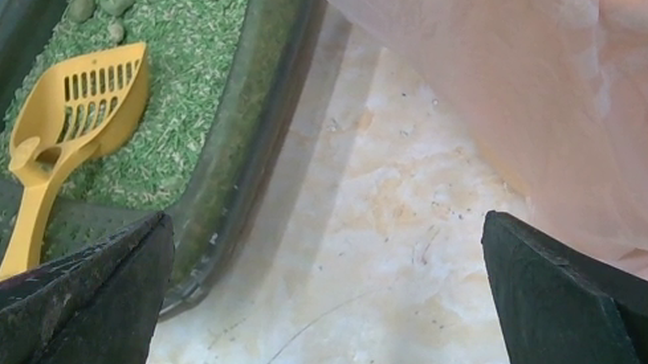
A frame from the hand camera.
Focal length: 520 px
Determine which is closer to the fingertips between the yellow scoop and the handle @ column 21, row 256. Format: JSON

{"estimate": "handle"}

